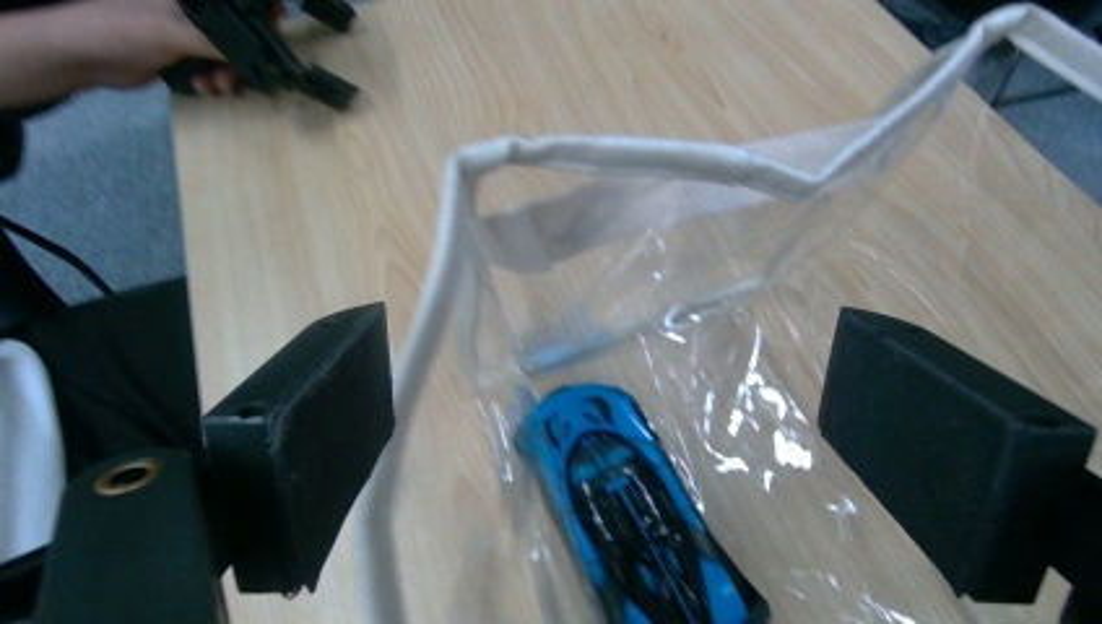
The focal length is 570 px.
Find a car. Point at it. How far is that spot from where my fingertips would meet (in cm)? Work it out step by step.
Where the fingertips would meet: at (594, 344), depth ≈ 11.2 cm
Car: at (635, 513), depth ≈ 27.3 cm
Ahead = object depth − fingertip depth = 27.3 − 11.2 = 16.1 cm
Right of the fingertips ≈ 3.2 cm
Down from the fingertips ≈ 9.1 cm
Total distance = √(ahead² + right² + down²) = √(16.1² + 3.2² + 9.1²) = 18.8 cm
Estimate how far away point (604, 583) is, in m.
0.259
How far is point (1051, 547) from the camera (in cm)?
6.6
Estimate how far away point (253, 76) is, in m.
0.379
